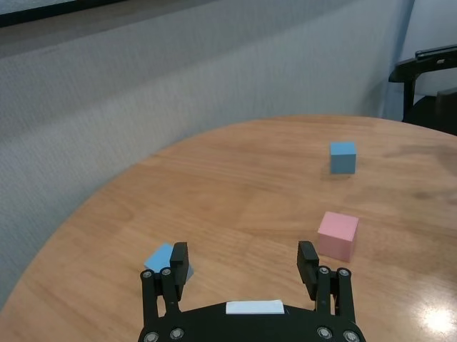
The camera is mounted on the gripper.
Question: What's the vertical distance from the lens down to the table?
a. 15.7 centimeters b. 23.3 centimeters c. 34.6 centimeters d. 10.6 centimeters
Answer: b. 23.3 centimeters

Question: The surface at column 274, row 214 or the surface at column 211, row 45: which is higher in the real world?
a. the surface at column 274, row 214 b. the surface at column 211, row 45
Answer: b. the surface at column 211, row 45

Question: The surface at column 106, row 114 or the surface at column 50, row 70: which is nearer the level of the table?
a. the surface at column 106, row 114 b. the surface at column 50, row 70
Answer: a. the surface at column 106, row 114

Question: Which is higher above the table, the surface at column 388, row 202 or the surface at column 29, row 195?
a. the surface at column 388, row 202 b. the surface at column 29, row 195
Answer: b. the surface at column 29, row 195

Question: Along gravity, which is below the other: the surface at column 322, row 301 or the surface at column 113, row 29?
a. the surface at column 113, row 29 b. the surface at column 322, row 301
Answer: b. the surface at column 322, row 301

